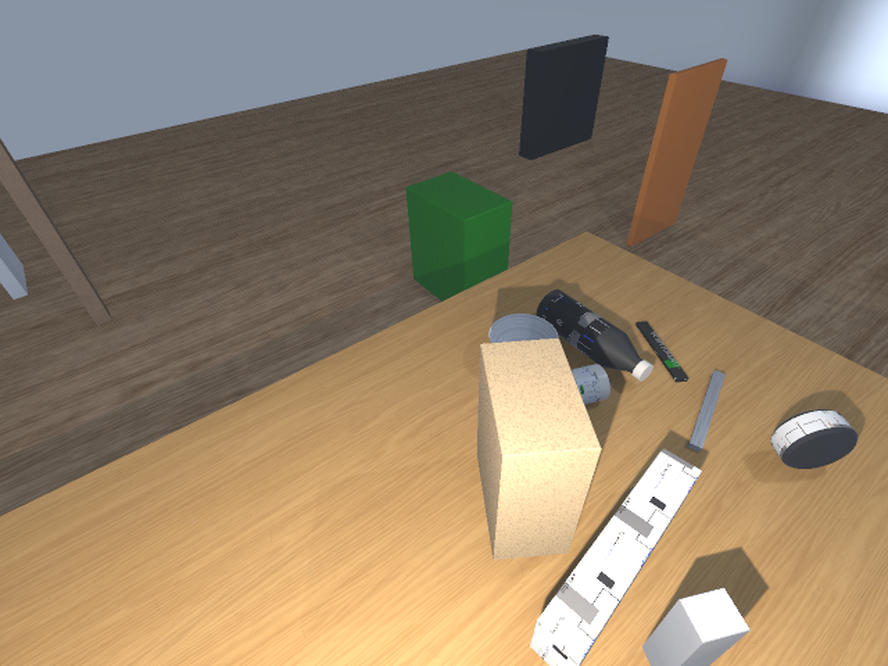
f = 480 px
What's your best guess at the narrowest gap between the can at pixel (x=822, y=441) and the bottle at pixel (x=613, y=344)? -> 6.6 inches
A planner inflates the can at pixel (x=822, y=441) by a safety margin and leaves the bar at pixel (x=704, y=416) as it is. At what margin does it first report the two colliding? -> 2.8 inches
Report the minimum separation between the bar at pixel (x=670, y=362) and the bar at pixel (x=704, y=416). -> 1.1 inches
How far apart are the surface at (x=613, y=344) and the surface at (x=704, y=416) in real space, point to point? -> 6.2 inches
